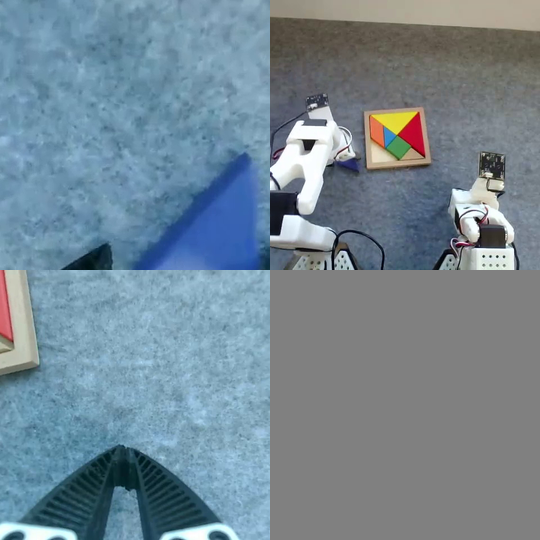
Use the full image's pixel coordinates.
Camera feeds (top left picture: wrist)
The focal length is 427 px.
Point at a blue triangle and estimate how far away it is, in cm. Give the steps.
Pixel: (205, 242)
Edges: (139, 260), (259, 261)
Size in pixels = √((259 - 139)² + (261 - 260)²) = 120 px
Actual size ≈ 3.1 cm
Distance = focal length × actual size / size in pixels = 427 × 3.1 / 120 = 11.0 cm
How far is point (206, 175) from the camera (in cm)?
10.9
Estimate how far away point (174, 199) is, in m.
0.111
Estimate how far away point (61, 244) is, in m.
0.117
